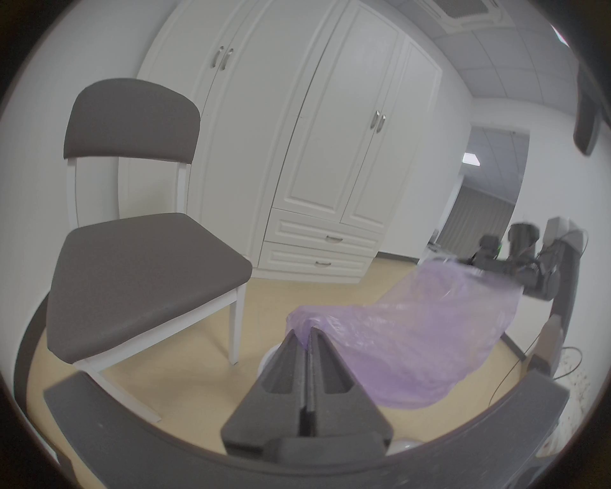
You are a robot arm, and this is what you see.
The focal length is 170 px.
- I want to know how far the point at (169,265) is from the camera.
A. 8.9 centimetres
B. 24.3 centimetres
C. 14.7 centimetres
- B. 24.3 centimetres
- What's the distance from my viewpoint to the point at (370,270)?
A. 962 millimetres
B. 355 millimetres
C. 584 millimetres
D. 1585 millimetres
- D. 1585 millimetres
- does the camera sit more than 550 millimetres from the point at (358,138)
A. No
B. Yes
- B. Yes
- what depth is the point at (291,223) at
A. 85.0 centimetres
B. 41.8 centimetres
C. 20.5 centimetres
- A. 85.0 centimetres
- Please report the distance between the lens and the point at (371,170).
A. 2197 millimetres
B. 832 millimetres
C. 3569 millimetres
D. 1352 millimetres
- B. 832 millimetres
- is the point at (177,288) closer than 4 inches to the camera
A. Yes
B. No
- B. No
